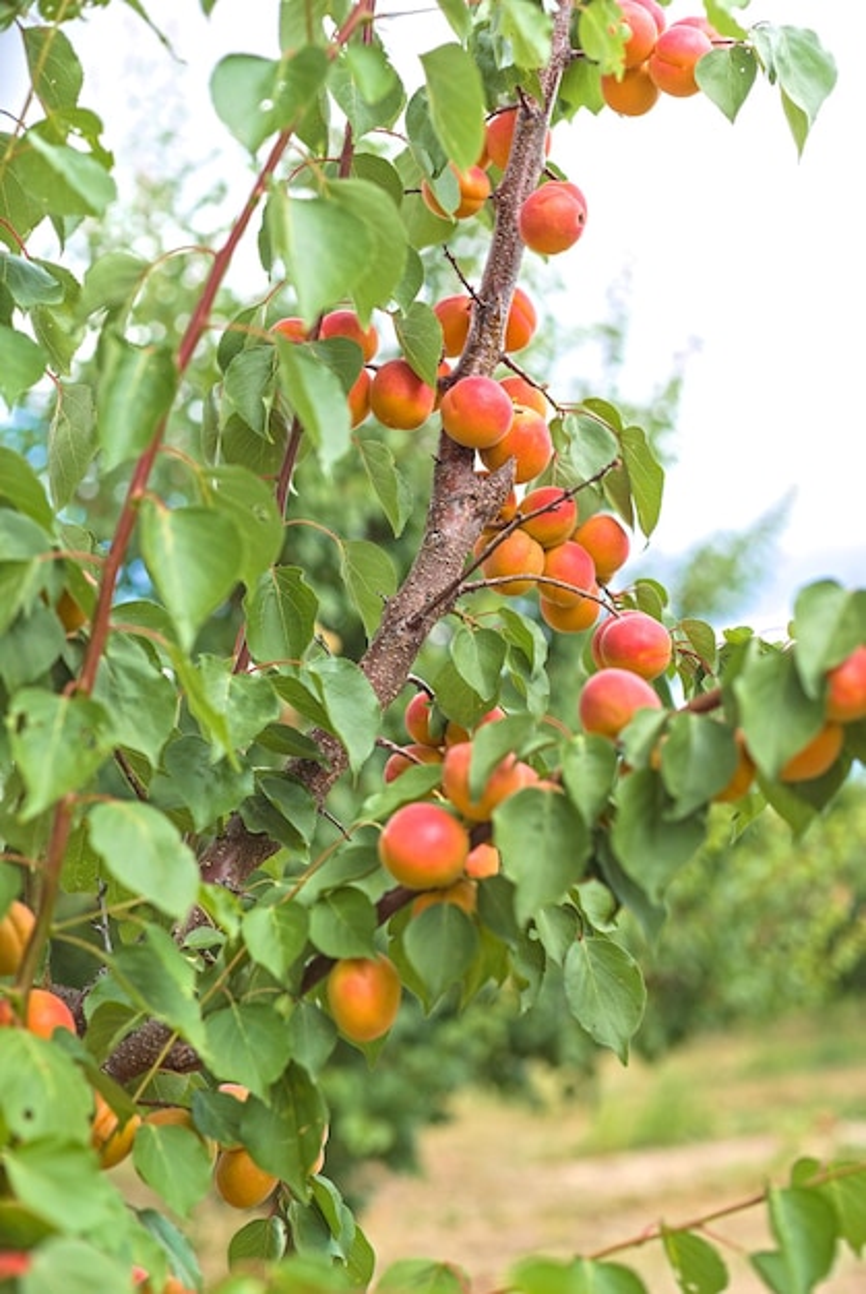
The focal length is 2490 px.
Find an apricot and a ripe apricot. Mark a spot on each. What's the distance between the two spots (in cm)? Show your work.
Apricot: pixel (422, 846), depth ~ 128.2 cm
Ripe apricot: pixel (364, 997), depth ~ 133.0 cm
Gap in the image plane ~ 9.0 cm
Depth gap = 133.0 - 128.2 = 4.8 cm
Distance = sqrt(gap in the image plane**2 + depth gap**2) = sqrt(9.0**2 + 4.8**2) = 10.2 cm
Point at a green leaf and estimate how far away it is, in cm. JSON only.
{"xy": [191, 561], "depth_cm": 120.4}
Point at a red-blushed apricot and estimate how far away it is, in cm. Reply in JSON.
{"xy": [490, 788], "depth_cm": 130.2}
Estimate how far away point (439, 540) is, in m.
1.62
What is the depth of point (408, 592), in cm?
161.6
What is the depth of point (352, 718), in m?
1.48
